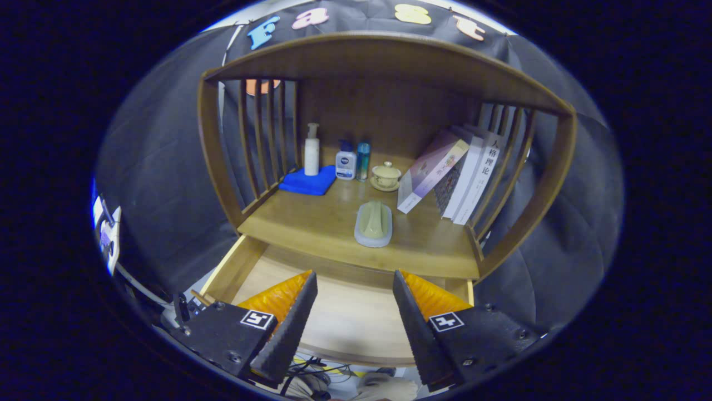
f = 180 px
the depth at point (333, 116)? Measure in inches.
18.4 in.
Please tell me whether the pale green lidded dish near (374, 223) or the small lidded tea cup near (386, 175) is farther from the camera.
The small lidded tea cup.
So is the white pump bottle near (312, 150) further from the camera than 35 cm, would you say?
Yes.
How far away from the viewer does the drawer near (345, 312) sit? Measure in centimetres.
31.0 cm.
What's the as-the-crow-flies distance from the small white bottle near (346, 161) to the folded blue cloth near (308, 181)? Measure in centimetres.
12.6 cm.
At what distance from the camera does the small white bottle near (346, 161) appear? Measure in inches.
20.1 in.
